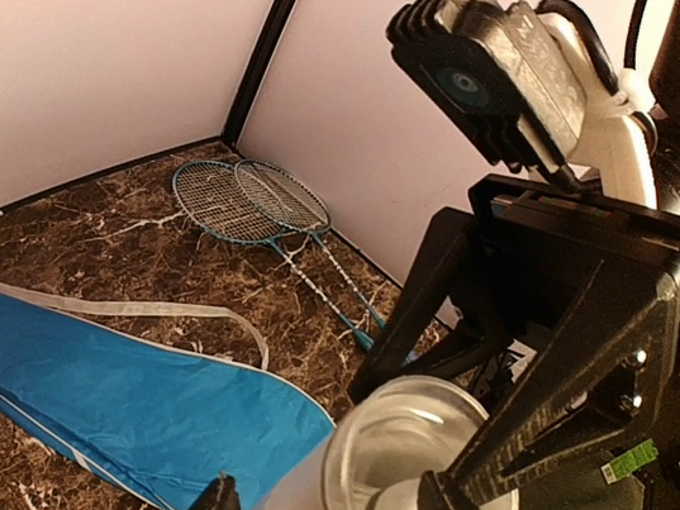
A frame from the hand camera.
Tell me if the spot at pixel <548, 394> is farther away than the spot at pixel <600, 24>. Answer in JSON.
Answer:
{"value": false}
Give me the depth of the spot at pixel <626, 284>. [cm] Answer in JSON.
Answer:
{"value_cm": 9.7}
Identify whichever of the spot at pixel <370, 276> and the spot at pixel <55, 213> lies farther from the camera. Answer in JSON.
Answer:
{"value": "spot at pixel <370, 276>"}
